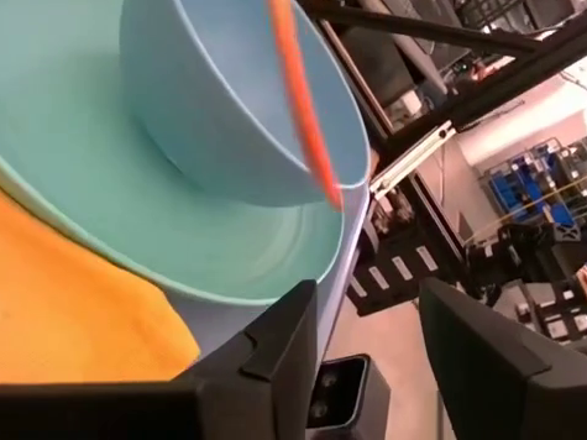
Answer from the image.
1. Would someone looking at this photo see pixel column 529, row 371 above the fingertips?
No
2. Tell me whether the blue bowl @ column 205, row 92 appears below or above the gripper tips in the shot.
Above
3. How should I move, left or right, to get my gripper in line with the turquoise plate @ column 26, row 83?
left
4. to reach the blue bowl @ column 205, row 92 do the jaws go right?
No
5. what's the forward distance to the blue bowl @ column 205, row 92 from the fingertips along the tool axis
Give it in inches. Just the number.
2.2
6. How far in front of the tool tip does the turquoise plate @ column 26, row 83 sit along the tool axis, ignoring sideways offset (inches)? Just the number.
3.1
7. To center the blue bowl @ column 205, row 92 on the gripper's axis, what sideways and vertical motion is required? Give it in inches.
left 2.2; up 2.0
